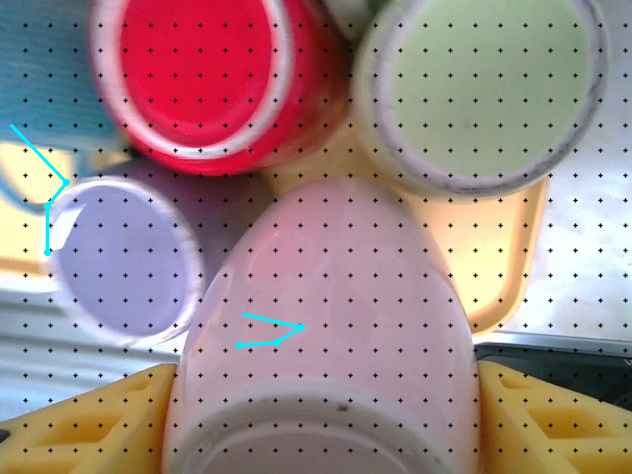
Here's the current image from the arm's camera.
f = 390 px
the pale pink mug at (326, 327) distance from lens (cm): 7.3
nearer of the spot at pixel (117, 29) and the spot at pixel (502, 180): spot at pixel (502, 180)
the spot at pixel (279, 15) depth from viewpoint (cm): 11.9
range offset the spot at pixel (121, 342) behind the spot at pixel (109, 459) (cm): 10.5
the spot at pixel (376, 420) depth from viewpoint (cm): 6.2
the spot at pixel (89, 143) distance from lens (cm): 18.8
